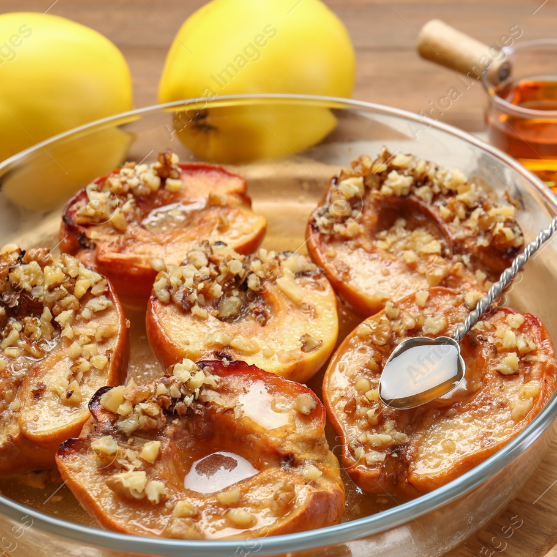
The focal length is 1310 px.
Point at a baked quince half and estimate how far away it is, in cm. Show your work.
Pixel: (205, 456)
Edge pixels: (58, 455), (336, 460)
Size in the image = √((336 - 58)² + (460 - 455)²) = 278 px
Real size ≈ 7.9 cm
Distance = focal length × real size / size in the image = 1310 × 7.9 / 278 = 37.2 cm
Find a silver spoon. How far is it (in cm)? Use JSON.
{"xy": [444, 354], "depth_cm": 40.4}
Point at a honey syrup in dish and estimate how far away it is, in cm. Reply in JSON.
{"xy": [548, 131], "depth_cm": 51.9}
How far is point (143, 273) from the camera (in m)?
0.43
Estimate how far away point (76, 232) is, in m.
0.43
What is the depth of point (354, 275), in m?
0.44
